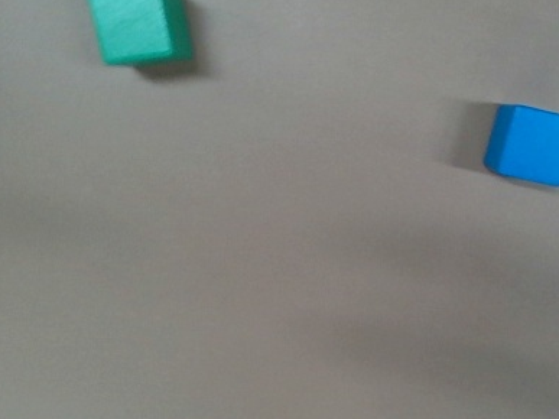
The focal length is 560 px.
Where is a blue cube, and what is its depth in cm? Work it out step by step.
Pixel: (533, 140)
Endpoints: (523, 179), (540, 110)
Size in pixels = √((540 − 523)² + (179 − 110)²) = 71 px
Physical size ≈ 4.9 cm
Depth = focal length × physical size / size in pixels = 560 × 4.9 / 71 = 38.6 cm
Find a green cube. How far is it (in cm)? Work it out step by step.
Pixel: (139, 15)
Endpoints: (96, 28), (186, 16)
Size in pixels = √((186 − 96)² + (28 − 16)²) = 91 px
Physical size ≈ 6.2 cm
Depth = focal length × physical size / size in pixels = 560 × 6.2 / 91 = 38.2 cm
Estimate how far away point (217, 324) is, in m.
0.482
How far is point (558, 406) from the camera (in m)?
0.505
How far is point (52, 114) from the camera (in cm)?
43.4
